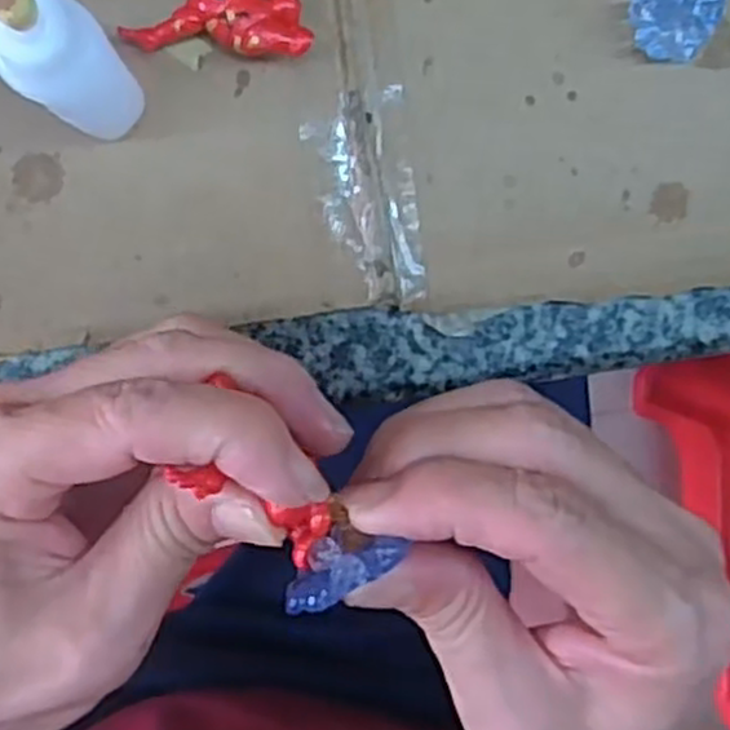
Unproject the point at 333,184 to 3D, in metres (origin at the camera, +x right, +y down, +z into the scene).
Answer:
(-0.008, -0.049, 0.250)

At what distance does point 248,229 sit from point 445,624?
11.2cm

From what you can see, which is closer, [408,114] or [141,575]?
[141,575]

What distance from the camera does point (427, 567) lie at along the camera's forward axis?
0.664 feet

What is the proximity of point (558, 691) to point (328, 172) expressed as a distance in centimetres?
13.8

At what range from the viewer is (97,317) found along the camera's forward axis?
9.75 inches

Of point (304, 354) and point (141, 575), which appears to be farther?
point (304, 354)

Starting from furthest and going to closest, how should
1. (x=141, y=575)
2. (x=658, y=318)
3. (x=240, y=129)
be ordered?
(x=658, y=318) > (x=240, y=129) > (x=141, y=575)

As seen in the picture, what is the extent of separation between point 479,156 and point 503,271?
0.03m

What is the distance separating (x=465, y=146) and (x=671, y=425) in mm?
747

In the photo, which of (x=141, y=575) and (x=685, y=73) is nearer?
(x=141, y=575)

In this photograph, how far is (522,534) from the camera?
18.7cm

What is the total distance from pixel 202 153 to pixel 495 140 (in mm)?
81

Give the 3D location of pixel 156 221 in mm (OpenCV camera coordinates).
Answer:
(-56, -39, 247)

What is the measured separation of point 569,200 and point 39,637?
17.4cm

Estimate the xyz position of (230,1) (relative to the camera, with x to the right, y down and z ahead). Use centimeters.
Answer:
(-3.4, -9.3, 22.9)

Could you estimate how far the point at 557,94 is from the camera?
257mm

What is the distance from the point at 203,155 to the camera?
247mm

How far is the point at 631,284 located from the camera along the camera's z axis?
26.5cm

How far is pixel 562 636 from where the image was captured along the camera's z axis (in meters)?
0.21

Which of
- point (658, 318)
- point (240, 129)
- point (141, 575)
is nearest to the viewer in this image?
point (141, 575)

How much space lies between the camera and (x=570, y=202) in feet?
0.85

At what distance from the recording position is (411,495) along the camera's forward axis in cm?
18.8
